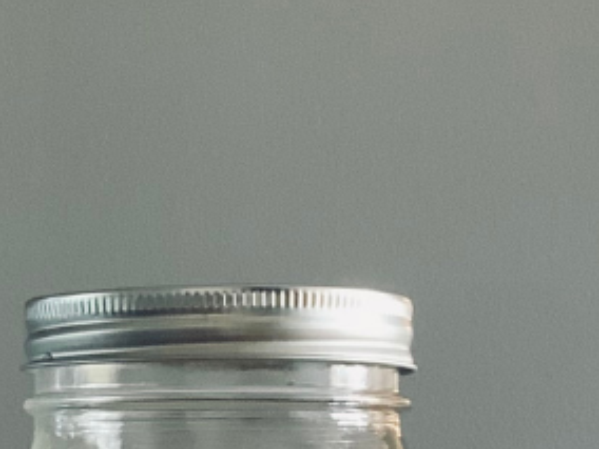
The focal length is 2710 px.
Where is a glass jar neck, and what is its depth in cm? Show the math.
Position in the image: (216, 384)
Endpoints: (34, 384), (397, 384)
Size in pixels = 397 - 34 = 363 px
True size ~ 8.0 cm
Depth = focal length * true size / size in pixels = 2710 * 8.0 / 363 = 59.7 cm
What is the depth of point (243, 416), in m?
0.60
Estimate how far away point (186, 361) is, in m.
0.58
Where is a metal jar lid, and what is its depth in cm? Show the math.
Position in the image: (220, 325)
Endpoints: (26, 325), (410, 325)
Size in pixels = 410 - 26 = 384 px
True size ~ 8.3 cm
Depth = focal length * true size / size in pixels = 2710 * 8.3 / 384 = 58.6 cm
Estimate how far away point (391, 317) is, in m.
0.60
